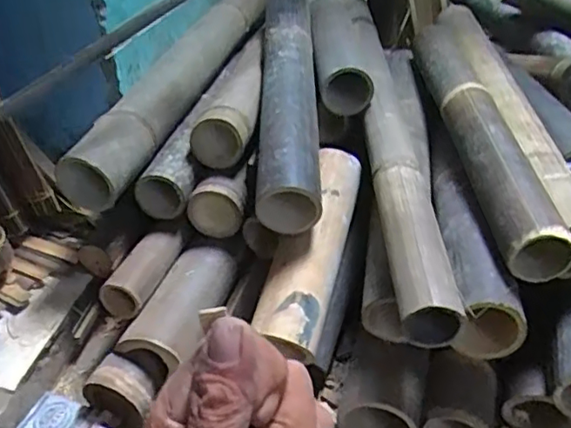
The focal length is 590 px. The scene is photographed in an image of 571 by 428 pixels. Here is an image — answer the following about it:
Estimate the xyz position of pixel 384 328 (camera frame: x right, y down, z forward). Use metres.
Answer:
(0.095, 0.110, 0.575)

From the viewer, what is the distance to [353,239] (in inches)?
27.08

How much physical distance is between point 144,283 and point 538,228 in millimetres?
390

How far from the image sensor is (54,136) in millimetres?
769

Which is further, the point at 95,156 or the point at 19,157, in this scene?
the point at 19,157

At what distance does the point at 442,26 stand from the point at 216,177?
424 millimetres

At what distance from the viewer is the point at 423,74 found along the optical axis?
0.84 metres

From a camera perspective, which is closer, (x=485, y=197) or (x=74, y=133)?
(x=485, y=197)

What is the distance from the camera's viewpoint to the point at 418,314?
0.47 metres

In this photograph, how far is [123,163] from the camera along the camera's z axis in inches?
25.93

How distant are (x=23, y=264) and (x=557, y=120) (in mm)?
677

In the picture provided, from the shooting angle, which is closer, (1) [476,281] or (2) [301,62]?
(1) [476,281]

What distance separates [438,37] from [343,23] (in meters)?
0.14

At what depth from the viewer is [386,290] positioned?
553 millimetres

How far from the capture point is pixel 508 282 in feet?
1.69

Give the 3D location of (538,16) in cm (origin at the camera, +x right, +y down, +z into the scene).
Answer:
(47.1, -37.0, 112.4)

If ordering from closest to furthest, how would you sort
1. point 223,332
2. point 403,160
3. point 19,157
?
point 223,332 < point 403,160 < point 19,157

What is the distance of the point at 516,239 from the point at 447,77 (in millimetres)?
286

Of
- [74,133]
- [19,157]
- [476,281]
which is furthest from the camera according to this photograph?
[74,133]

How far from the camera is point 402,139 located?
65.9cm

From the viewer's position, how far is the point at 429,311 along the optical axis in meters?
0.47

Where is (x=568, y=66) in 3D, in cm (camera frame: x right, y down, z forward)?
(40.5, -21.1, 86.5)

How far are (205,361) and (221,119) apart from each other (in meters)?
0.47
